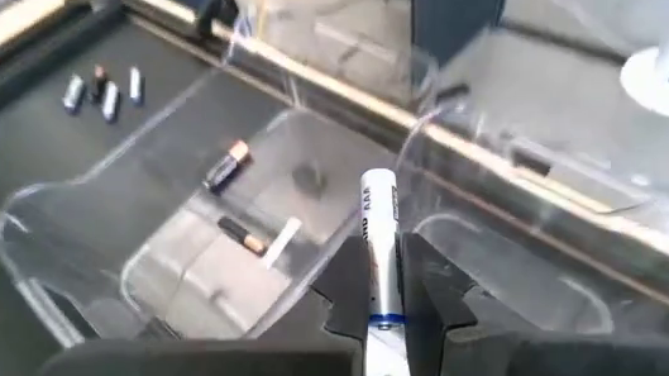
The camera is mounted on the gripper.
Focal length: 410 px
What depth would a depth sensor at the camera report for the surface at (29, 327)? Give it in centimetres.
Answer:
approximately 31.7cm
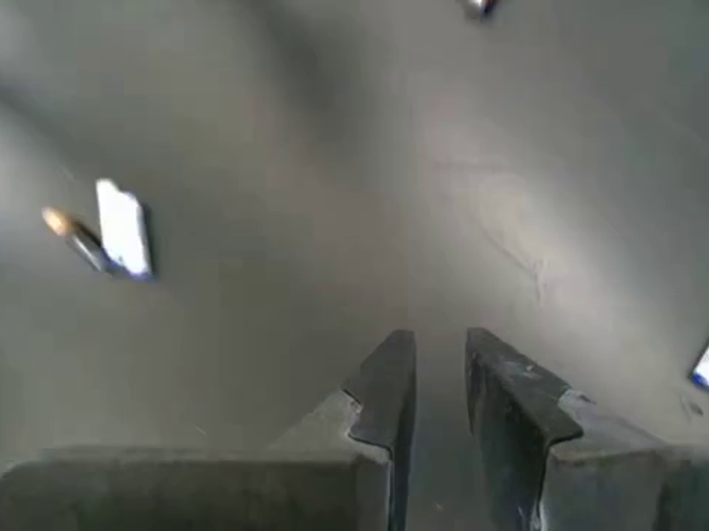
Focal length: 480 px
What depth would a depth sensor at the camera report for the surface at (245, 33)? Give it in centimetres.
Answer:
approximately 28.2cm
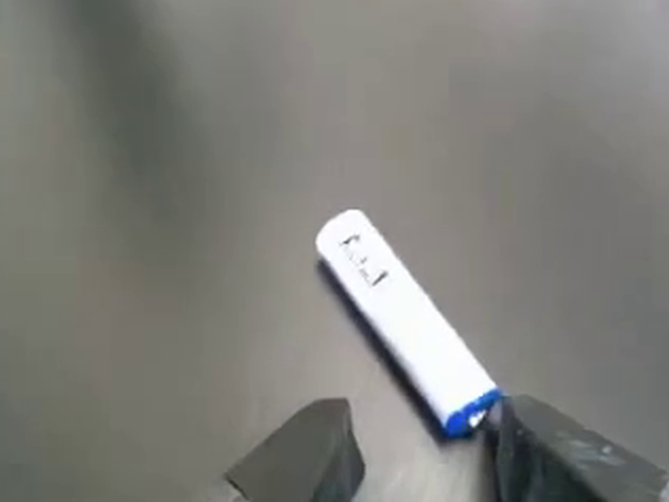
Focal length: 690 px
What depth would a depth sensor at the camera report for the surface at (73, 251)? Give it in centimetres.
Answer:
approximately 12.3cm
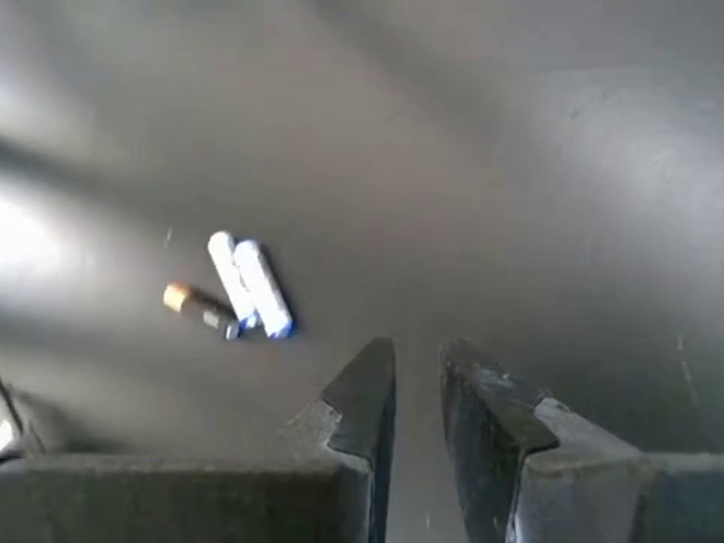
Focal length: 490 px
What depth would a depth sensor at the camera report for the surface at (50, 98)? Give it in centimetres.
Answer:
approximately 32.1cm
